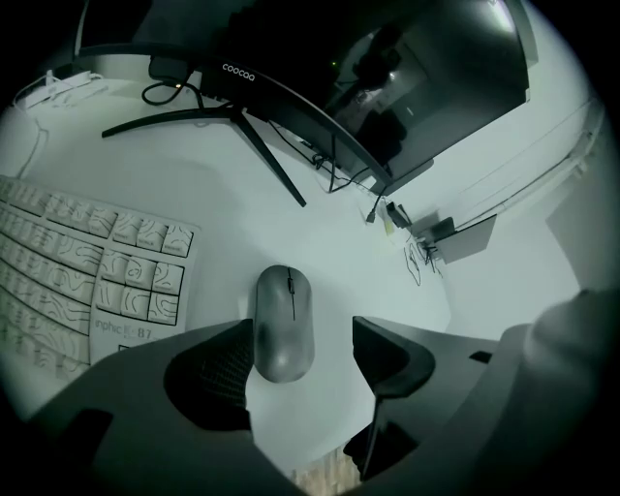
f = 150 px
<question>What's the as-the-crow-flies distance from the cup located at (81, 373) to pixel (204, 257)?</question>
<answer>This photo doesn't show any cup.</answer>
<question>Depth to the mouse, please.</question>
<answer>Somewhere near 103 mm.</answer>
